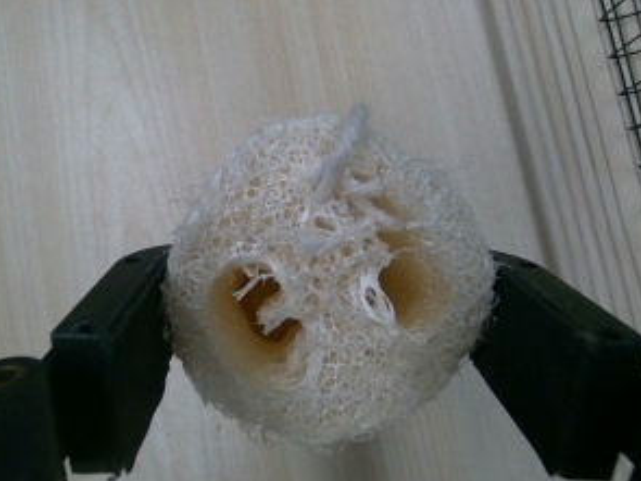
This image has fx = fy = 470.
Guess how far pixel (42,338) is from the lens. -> It's 16cm away.
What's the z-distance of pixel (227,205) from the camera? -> Somewhere near 8cm.
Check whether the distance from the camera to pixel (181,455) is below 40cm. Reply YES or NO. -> YES
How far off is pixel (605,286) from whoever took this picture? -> That's 17cm.
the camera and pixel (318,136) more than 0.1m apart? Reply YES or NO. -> NO
